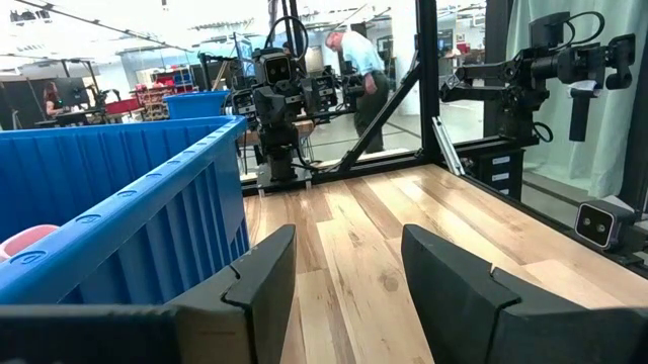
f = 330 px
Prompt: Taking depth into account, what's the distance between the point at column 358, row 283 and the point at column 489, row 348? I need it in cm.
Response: Around 34.5 cm.

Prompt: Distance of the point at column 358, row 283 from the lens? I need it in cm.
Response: Around 39.5 cm.

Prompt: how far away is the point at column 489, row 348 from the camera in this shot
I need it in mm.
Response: Around 62 mm.

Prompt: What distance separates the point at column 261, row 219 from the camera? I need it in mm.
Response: Around 611 mm.

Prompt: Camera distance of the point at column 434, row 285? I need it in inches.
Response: Around 3.3 in.

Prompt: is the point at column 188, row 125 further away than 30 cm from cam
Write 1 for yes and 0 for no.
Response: 1

